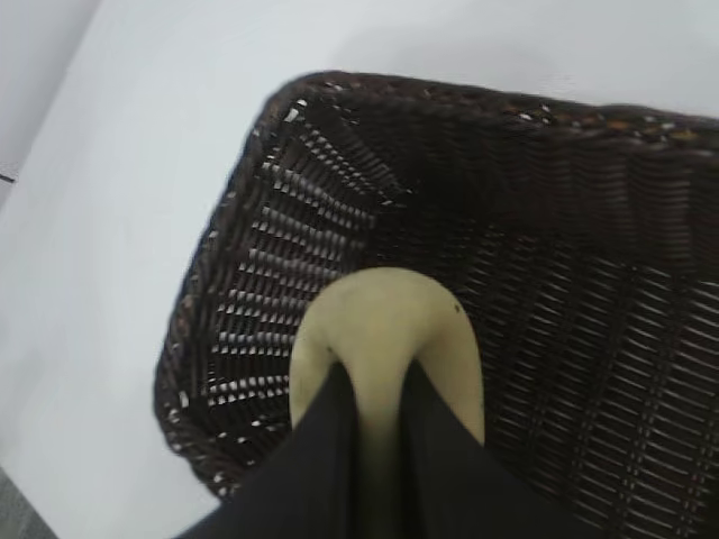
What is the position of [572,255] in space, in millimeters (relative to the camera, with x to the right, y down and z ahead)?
(104, -1, 289)

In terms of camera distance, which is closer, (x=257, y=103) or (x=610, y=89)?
(x=610, y=89)

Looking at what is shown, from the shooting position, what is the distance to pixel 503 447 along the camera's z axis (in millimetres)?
278

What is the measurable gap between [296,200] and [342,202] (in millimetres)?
32

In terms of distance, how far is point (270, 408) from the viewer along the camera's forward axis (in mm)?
298

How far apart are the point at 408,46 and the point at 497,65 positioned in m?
0.069

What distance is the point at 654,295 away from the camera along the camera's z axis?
0.267 metres

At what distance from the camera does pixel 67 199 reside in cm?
54.0

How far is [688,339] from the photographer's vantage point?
0.256 m

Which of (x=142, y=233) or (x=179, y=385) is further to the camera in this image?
(x=142, y=233)

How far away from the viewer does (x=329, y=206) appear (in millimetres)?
323

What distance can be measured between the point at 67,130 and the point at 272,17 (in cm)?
25.1

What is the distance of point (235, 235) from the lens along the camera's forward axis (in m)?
0.290

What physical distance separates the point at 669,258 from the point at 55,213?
1.682 ft

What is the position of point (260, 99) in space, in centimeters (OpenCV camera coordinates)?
(-8.1, -12.3, 45.1)

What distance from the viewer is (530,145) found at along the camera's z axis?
8.65 inches

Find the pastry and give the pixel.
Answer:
(387, 337)
